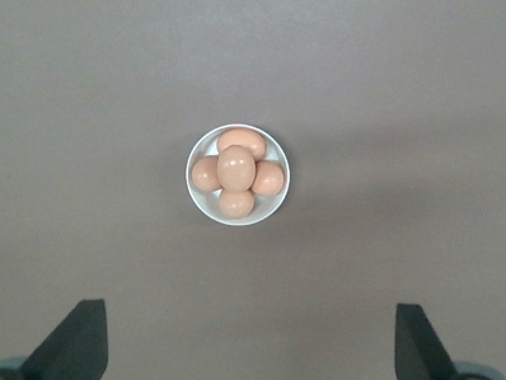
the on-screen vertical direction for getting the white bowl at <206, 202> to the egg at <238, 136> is up
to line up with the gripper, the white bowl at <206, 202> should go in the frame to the right.
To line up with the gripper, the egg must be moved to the right in this image.
